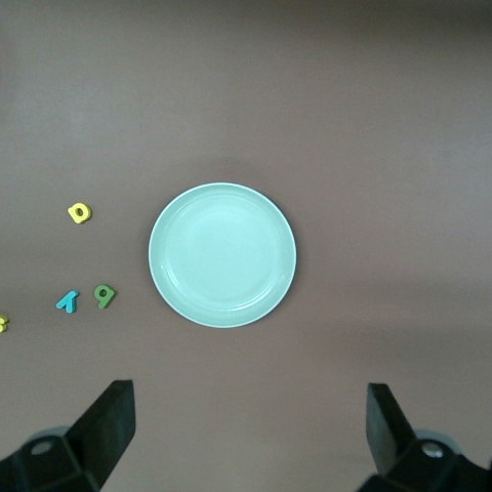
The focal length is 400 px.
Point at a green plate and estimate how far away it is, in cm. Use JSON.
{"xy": [222, 256], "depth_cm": 55.7}
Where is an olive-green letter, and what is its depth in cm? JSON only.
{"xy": [105, 296], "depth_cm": 56.4}
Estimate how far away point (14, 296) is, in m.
0.56
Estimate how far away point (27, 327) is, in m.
0.57
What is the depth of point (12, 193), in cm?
54.3
